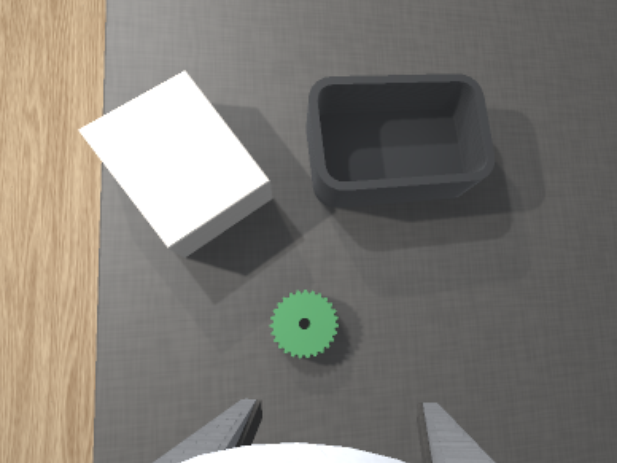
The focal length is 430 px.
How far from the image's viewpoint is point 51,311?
112.2 centimetres

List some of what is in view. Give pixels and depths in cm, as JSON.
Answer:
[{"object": "gear", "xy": [317, 328], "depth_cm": 30.6}, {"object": "tray", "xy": [396, 139], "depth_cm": 35.4}, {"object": "box", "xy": [178, 164], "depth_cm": 29.9}]

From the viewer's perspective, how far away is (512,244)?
34.3 centimetres

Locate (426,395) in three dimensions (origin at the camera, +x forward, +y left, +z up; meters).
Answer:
(0.316, -0.095, -0.128)

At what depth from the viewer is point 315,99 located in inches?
12.17

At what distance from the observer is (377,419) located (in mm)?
312

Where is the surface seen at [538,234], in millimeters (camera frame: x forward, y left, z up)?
(345, -202, -3)

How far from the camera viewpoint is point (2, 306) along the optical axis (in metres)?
1.12

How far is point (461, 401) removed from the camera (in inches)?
12.42

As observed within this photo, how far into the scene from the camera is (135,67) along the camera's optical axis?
0.36 metres

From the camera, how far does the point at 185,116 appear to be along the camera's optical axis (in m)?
0.31
